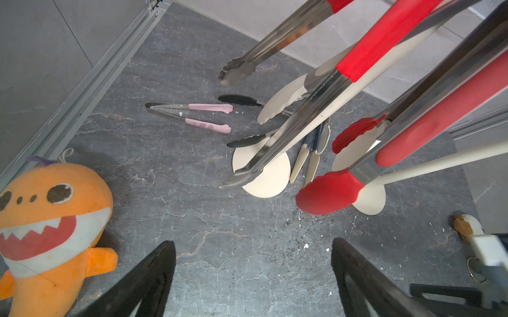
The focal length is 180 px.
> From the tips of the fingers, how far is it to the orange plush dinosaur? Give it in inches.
10.2 inches.
